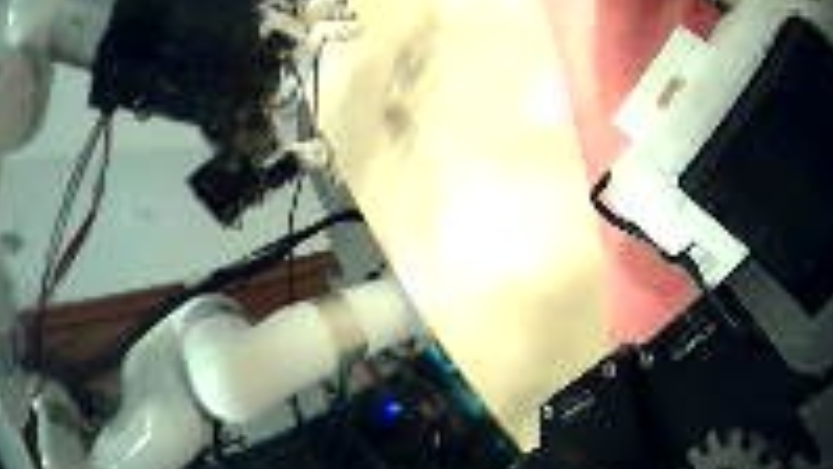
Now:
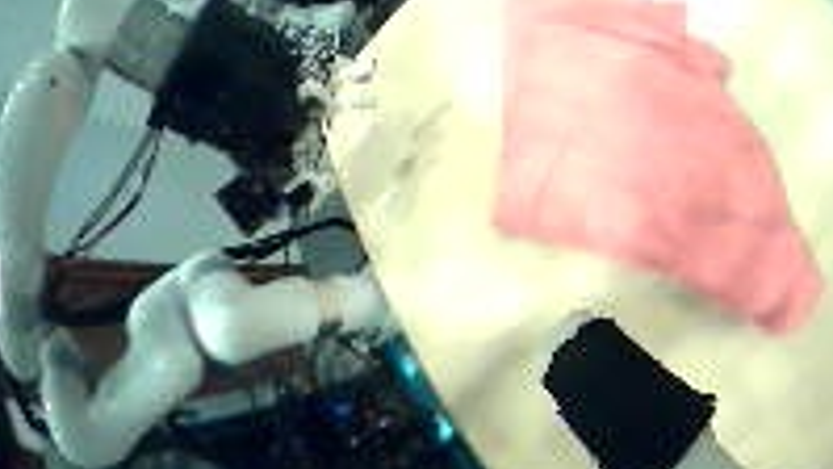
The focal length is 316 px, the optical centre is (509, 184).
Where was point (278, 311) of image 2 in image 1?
[285, 349]
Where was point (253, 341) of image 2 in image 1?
[259, 389]
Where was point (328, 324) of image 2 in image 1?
[349, 352]
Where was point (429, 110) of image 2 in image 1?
[425, 58]
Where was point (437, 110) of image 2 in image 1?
[435, 56]
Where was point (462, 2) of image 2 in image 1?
out of view
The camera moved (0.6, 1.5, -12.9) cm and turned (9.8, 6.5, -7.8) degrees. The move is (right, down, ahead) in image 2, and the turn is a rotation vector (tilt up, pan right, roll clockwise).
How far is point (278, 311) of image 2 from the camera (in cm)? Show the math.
Same point in image 1: (285, 349)
Lens distortion: too large to triangulate
Estimated depth ≈ 33.3 cm
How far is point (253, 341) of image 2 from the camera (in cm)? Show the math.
Same point in image 1: (259, 389)
Lens distortion: too large to triangulate
Estimated depth ≈ 29.0 cm
